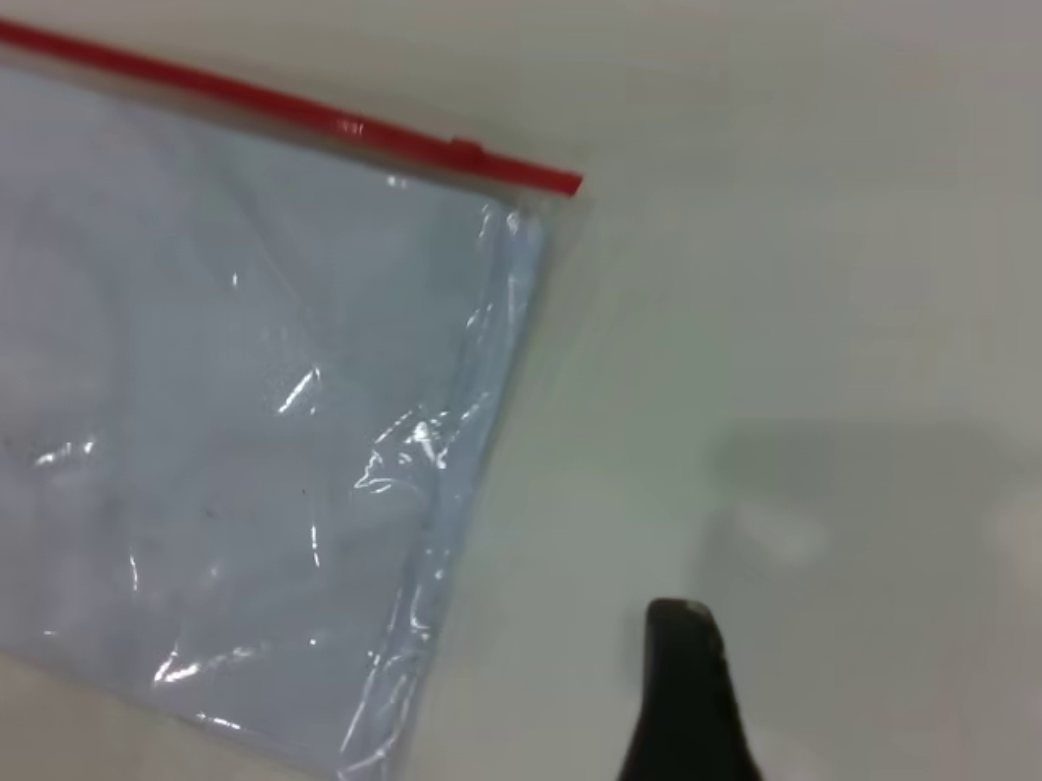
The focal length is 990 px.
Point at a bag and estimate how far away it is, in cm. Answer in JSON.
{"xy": [245, 409], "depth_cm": 37.3}
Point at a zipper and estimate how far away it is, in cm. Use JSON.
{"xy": [277, 106], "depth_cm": 38.5}
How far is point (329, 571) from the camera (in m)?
0.362
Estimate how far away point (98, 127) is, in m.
0.397
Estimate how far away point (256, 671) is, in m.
0.362
